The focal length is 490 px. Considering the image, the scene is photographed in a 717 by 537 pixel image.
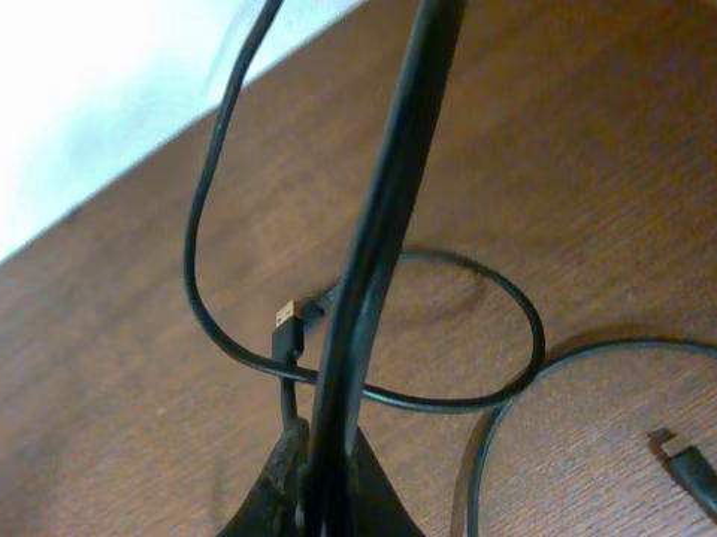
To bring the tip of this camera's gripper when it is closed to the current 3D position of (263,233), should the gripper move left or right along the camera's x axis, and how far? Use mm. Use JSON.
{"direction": "left", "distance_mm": 60}

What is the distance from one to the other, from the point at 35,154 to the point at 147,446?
0.701 ft

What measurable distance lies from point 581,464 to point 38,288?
39.0 cm

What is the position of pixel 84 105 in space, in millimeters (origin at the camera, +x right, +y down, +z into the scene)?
(-182, -109, 311)

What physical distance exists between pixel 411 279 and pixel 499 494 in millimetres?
127

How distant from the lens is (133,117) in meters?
0.340

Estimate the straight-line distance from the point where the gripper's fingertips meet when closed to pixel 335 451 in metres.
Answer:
0.024

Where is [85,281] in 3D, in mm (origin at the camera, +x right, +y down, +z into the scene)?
(-207, 10, 355)

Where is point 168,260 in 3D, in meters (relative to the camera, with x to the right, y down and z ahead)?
(-0.138, -0.006, 0.343)

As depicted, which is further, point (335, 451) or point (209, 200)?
point (209, 200)

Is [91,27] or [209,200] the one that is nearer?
[91,27]

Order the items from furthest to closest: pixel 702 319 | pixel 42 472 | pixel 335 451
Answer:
pixel 42 472
pixel 702 319
pixel 335 451

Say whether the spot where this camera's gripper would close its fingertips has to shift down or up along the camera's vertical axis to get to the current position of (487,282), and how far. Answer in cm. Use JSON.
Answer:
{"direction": "up", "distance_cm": 2.6}

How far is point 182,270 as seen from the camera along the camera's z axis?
1.106 ft

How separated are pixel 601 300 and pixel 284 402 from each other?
190 millimetres

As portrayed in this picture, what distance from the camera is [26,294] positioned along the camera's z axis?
0.364 m

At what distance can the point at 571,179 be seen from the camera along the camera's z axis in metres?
0.297

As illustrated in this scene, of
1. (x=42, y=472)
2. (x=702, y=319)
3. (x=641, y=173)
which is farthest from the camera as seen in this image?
(x=42, y=472)

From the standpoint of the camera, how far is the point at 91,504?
0.305 meters

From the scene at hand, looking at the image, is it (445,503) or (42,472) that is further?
(42,472)

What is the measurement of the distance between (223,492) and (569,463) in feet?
0.649

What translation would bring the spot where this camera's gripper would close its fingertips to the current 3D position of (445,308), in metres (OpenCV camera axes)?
(0.057, -0.011, 0.197)

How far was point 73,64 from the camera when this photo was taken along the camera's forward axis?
0.933 ft

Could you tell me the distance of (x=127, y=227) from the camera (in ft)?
1.180

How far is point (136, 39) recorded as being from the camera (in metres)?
0.294

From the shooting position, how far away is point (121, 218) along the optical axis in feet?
1.191

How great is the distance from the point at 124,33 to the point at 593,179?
0.296 meters
